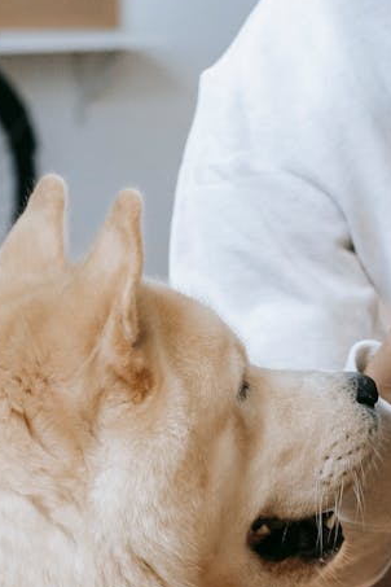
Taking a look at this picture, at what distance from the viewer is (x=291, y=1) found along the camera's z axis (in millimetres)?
1446

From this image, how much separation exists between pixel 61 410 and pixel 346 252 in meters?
0.48

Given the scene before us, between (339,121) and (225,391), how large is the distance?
40 cm

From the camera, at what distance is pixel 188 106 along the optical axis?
14.6ft

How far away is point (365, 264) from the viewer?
4.58ft

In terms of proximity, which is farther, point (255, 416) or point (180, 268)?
point (180, 268)

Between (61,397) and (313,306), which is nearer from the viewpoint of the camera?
(61,397)

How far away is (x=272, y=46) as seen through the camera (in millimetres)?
1435

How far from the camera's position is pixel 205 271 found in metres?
1.38

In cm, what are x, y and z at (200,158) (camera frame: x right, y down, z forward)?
(0, -12, 143)

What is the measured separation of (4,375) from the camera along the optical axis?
978 millimetres

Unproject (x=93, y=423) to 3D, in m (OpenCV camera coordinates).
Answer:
(-0.06, 0.08, 0.97)

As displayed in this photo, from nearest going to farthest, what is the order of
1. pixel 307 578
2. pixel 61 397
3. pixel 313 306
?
pixel 61 397 → pixel 307 578 → pixel 313 306

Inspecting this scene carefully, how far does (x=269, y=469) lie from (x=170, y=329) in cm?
12

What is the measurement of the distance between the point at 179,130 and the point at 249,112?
306 centimetres

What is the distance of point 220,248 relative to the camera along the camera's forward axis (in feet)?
4.50

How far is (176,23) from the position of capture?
4.39 m

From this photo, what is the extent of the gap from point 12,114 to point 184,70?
0.57m

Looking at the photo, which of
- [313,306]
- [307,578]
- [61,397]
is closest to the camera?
[61,397]

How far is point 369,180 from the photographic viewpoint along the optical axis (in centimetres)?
137

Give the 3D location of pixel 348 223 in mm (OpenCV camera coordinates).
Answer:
(136, -62, 1378)

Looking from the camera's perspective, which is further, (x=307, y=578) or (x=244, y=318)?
(x=244, y=318)

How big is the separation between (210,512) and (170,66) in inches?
137
